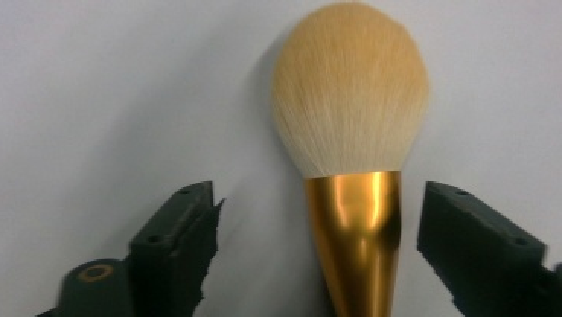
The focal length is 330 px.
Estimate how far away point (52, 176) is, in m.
0.12
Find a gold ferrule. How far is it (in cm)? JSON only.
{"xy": [352, 201], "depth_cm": 9.5}
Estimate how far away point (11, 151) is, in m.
0.12
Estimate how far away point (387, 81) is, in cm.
8.9
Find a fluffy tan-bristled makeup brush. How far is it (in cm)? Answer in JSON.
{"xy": [351, 80], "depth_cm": 8.8}
